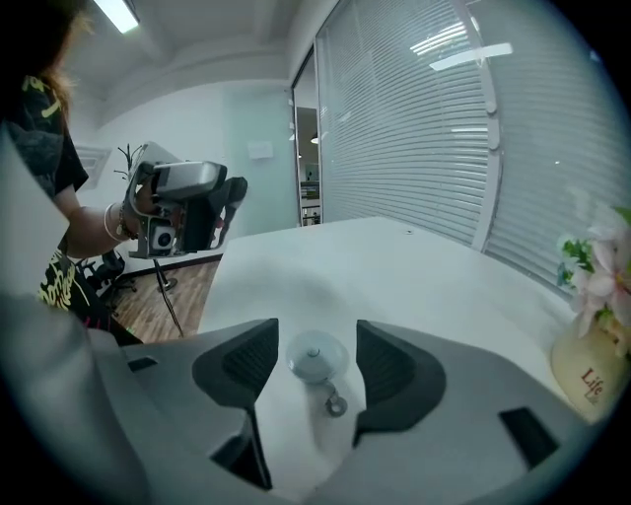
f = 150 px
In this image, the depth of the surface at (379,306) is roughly 0.170 metres.
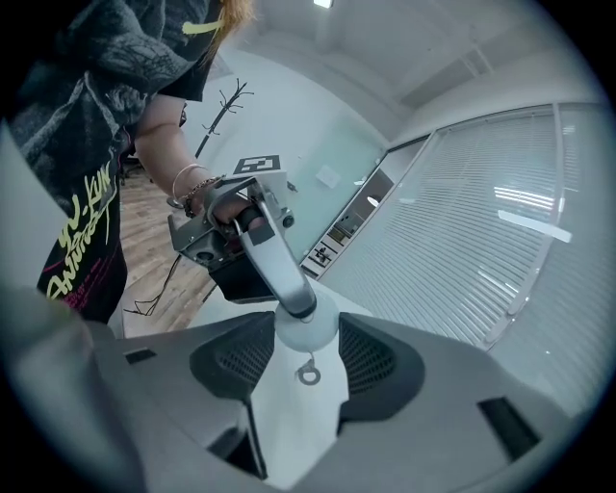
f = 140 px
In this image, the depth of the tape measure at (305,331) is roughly 0.094 metres.
